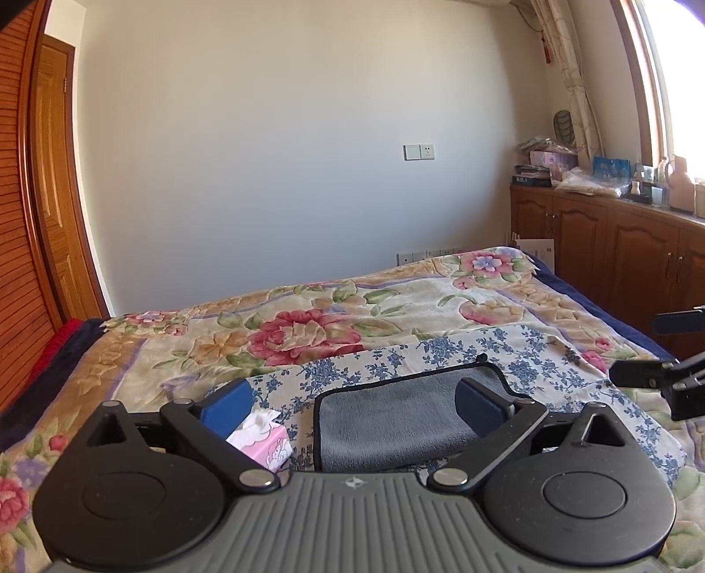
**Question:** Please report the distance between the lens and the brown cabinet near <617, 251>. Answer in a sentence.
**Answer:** I'd estimate 3.4 feet.

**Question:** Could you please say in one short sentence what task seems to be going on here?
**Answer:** The robot seems to be handling or folding a grey cloth with a dark edge.

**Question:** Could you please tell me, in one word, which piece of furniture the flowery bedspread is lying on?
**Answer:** Bed

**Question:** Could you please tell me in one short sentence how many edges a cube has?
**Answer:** A cube has twelve edges.

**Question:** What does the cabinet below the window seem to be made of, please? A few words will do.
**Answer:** Brown wood

